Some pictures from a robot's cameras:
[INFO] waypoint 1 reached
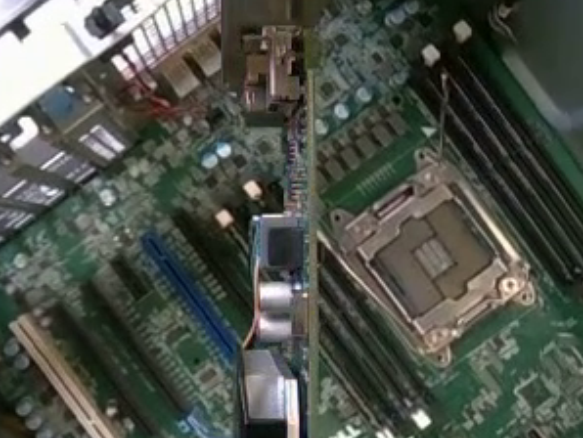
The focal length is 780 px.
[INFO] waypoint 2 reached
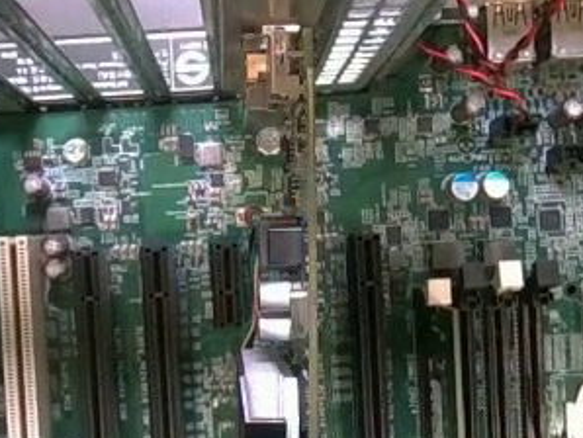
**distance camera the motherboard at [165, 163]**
Roughly 0.230 metres

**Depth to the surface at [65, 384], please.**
Roughly 0.225 metres

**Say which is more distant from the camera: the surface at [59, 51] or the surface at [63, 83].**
The surface at [63, 83]

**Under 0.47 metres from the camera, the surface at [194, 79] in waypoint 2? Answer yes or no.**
Yes

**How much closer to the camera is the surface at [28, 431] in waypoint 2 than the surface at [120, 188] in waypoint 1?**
0.198 metres

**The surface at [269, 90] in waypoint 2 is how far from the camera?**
Roughly 0.178 metres

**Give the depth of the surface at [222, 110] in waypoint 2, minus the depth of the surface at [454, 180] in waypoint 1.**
-0.188 metres

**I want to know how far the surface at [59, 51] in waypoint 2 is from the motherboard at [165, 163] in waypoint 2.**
Roughly 0.063 metres

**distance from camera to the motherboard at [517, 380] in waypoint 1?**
Roughly 0.420 metres

